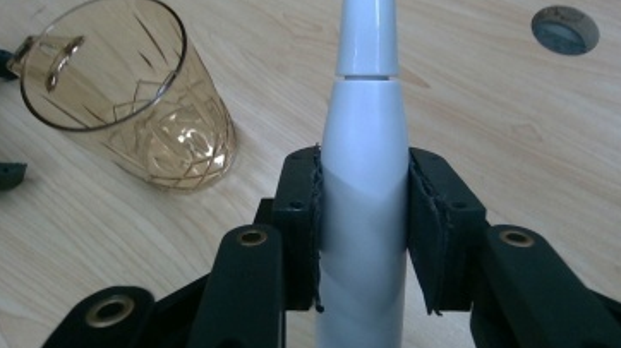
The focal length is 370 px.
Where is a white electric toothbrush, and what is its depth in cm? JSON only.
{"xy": [366, 131], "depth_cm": 8.6}
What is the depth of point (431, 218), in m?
0.079
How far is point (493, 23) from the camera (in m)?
0.292
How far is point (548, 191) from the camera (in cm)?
23.6
